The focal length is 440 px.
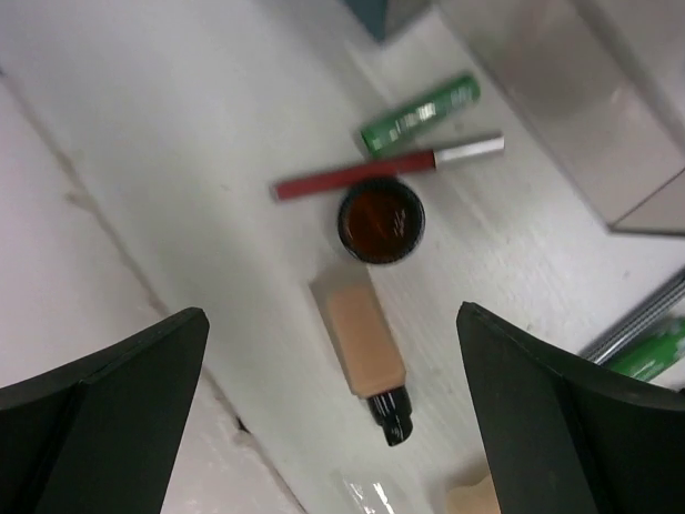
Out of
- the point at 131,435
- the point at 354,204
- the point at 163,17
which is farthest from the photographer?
the point at 163,17

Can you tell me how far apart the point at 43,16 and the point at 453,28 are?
0.790ft

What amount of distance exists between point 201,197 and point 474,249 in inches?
6.40

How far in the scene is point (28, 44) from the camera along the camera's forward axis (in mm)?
261

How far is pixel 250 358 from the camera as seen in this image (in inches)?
10.34

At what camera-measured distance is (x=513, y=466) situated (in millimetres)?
101

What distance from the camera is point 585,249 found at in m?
0.249

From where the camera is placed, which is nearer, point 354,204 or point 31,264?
point 354,204

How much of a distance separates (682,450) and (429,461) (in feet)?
0.762

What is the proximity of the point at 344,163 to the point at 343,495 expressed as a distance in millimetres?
199

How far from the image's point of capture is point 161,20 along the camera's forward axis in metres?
0.256

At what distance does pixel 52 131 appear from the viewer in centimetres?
26.3

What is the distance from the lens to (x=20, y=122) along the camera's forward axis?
0.263 metres

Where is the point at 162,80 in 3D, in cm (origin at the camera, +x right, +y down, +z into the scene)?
(-10.6, -10.4, 25.8)

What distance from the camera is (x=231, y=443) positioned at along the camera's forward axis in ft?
0.870

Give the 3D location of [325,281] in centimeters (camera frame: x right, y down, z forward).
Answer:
(-1.0, 1.4, 25.8)

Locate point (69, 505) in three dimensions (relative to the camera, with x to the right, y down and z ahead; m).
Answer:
(-0.048, 0.044, 0.077)

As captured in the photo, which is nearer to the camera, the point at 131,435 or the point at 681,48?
the point at 131,435

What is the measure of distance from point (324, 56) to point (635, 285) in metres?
0.222

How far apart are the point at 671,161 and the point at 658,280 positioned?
0.068 m

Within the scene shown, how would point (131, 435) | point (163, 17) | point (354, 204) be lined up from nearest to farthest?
point (131, 435), point (354, 204), point (163, 17)

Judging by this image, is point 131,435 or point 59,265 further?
point 59,265

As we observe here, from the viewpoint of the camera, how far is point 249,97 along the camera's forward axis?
25.5 centimetres
